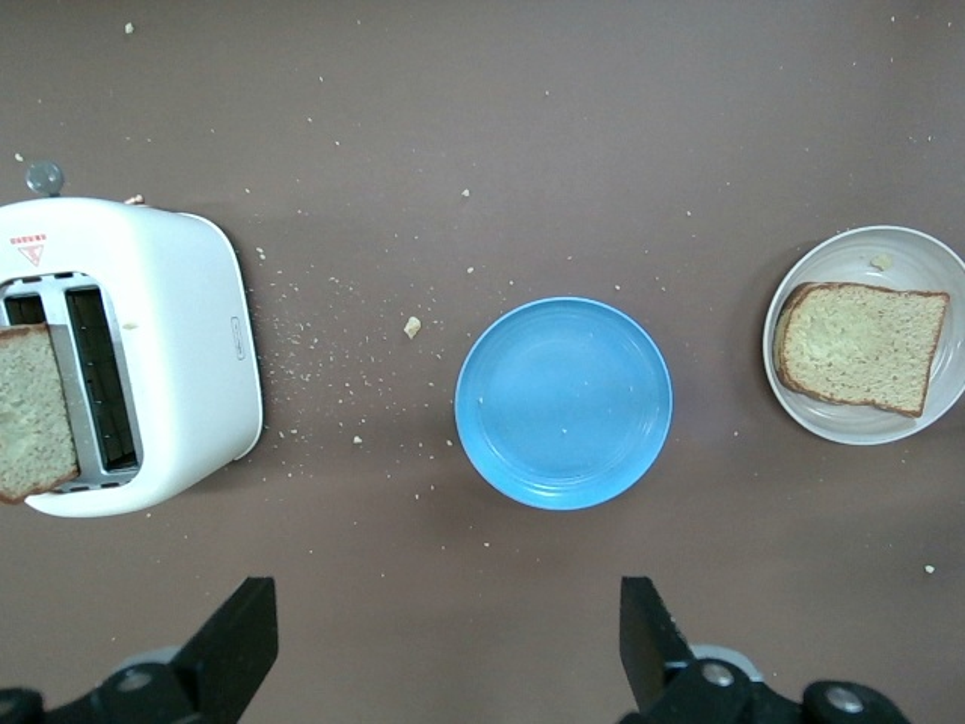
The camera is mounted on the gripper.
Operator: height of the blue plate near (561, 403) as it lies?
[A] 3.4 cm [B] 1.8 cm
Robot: B
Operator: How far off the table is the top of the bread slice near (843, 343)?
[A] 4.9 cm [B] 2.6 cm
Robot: B
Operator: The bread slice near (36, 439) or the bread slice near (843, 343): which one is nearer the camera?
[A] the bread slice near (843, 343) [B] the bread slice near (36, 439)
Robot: B
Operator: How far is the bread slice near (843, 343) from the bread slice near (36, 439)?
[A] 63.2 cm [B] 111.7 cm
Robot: A
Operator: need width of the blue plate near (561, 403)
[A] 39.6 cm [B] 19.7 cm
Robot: B
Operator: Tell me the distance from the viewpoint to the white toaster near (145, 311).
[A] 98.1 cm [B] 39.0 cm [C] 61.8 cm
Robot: B
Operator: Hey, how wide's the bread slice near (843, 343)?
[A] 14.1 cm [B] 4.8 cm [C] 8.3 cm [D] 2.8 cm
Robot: A
